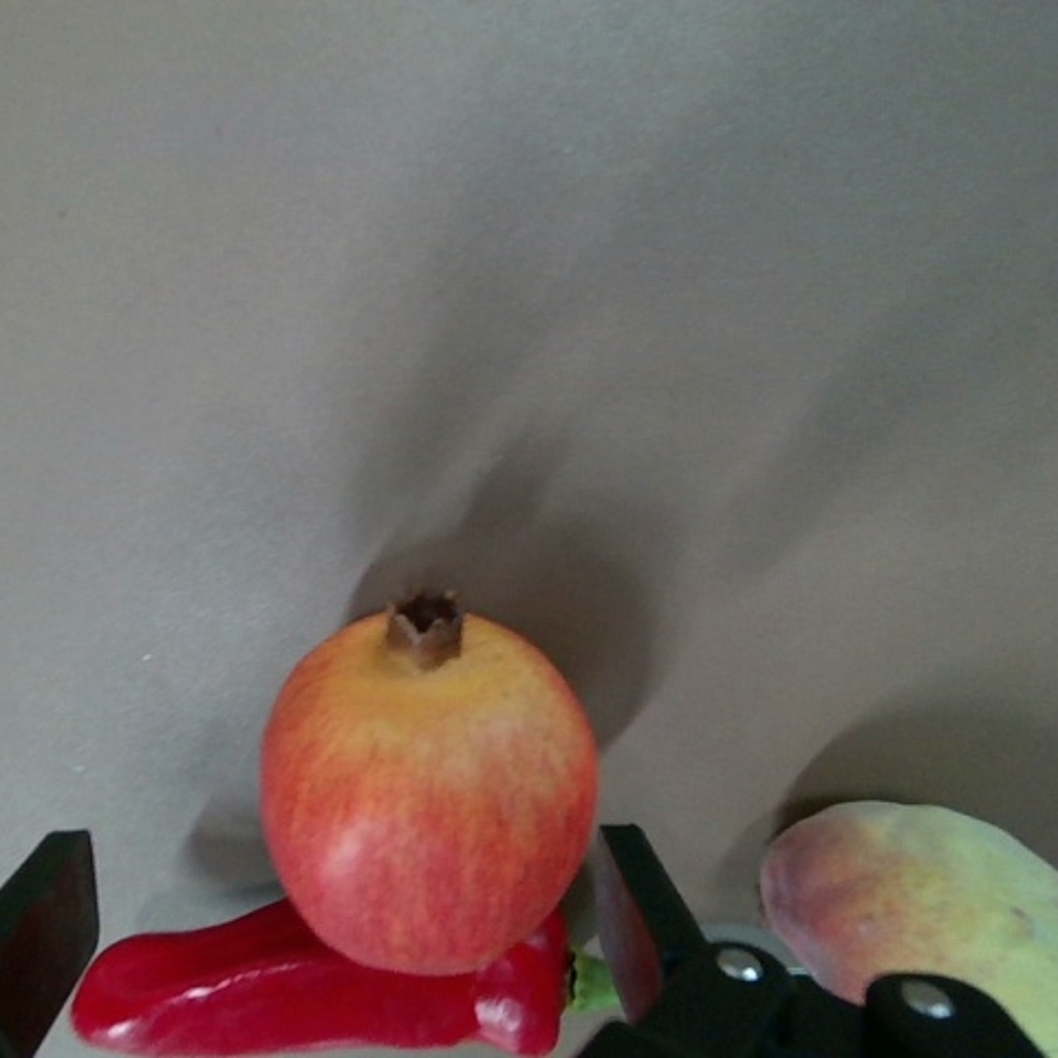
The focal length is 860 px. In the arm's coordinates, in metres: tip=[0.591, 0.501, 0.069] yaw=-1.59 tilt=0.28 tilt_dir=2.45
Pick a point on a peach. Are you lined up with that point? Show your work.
Peach: at (929, 904)
Where the gripper would land: (348, 842)
Gap right in the picture ≈ 0.121 m
Gap up in the picture ≈ -0.026 m
Picture right, in the arm's axes = (cos(yaw), sin(yaw)) = (cos(-1.59), sin(-1.59)) = (-0.019, -1.000)
Picture up, in the arm's axes = (-sin(yaw), cos(yaw)) = (1.000, -0.019)
Move = gap right × picture right + gap up × picture up = 0.121 × (-0.019, -1.000) + (-0.026) × (1.000, -0.019) = (-0.028, -0.121) m
New position = tip + move = (0.591, 0.501) + (-0.028, -0.121) = (0.563, 0.380) m
Length of the move = √((-0.028)² + (-0.121)²) = 0.124 m
Lined up (within 0.02 m)? 0.124 ≥ 0.02, so no
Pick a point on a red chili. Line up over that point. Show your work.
Red chili: at (272, 997)
Where the gripper would land: (348, 842)
Gap right in the picture ≈ -0.026 m
Gap up in the picture ≈ -0.067 m
Picture right, in the arm's axes = (cos(yaw), sin(yaw)) = (cos(-1.59), sin(-1.59)) = (-0.019, -1.000)
Picture up, in the arm's axes = (-sin(yaw), cos(yaw)) = (1.000, -0.019)
Move = gap right × picture right + gap up × picture up = -0.026 × (-0.019, -1.000) + (-0.067) × (1.000, -0.019) = (-0.067, 0.027) m
New position = tip + move = (0.591, 0.501) + (-0.067, 0.027) = (0.524, 0.528) m
Length of the move = √((-0.067)² + 0.027²) = 0.072 m
Already lined up (within 0.02 m)? 0.072 ≥ 0.02, so no
